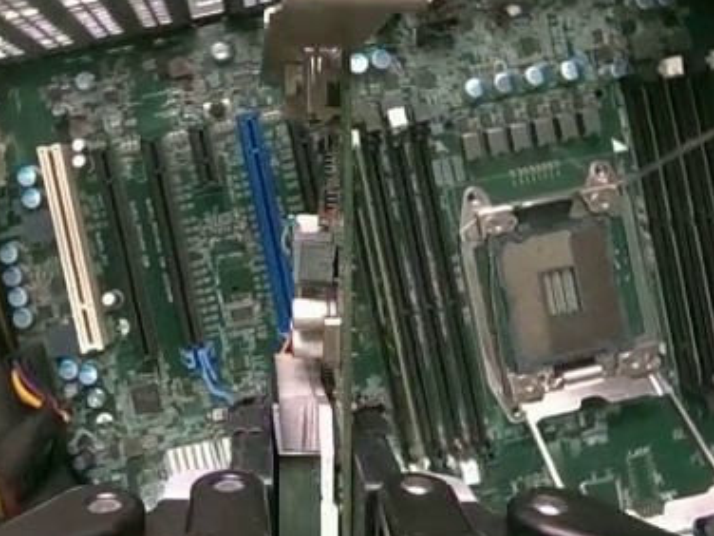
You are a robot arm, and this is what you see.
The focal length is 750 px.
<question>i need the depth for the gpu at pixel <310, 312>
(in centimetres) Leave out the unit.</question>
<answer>15</answer>
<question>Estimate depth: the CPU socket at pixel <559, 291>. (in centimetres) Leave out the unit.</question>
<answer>33</answer>
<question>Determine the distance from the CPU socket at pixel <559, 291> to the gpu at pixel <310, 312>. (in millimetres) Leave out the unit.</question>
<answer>205</answer>
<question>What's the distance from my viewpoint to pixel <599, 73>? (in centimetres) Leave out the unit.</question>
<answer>33</answer>
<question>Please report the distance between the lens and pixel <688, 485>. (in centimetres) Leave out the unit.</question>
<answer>35</answer>
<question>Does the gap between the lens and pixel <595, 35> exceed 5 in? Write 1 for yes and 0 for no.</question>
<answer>1</answer>
